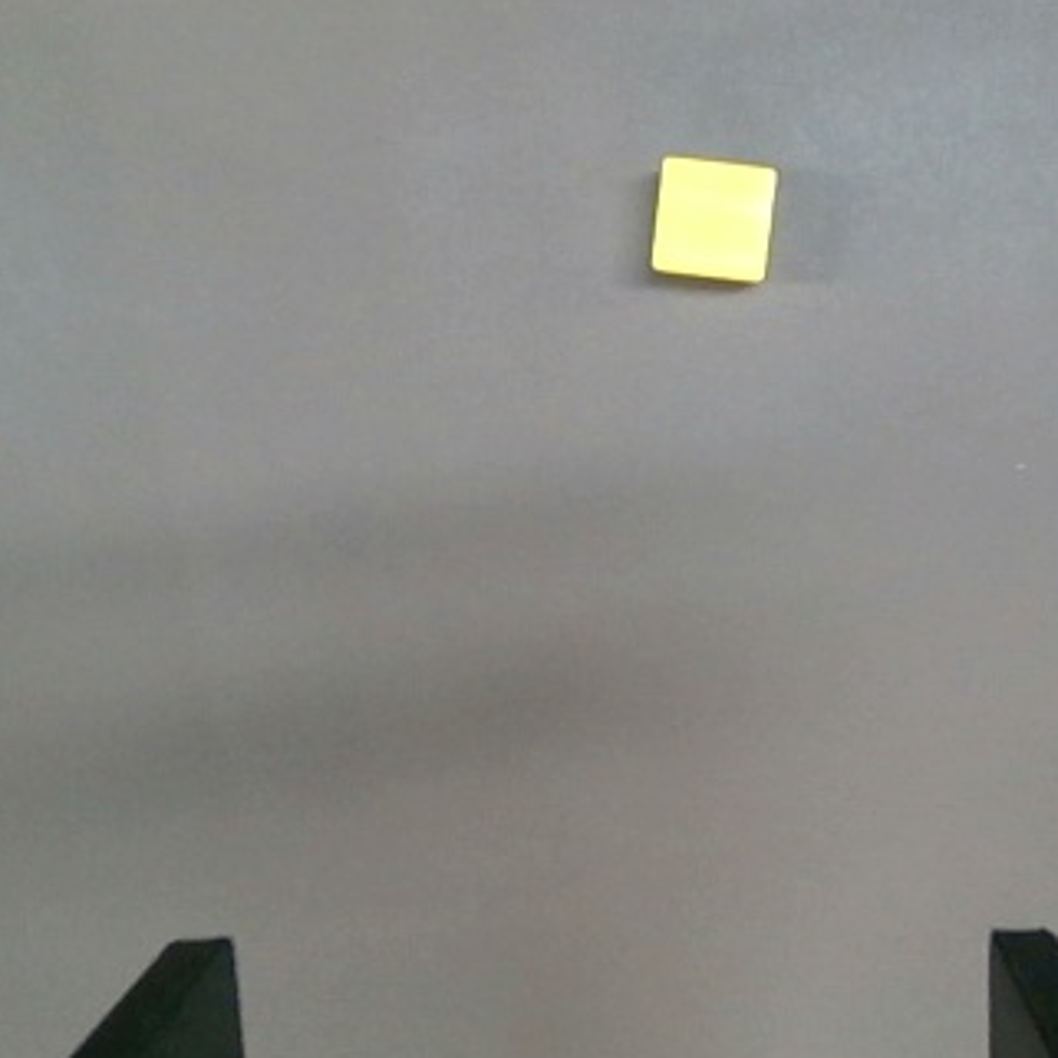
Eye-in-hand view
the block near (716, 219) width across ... 5.4 cm
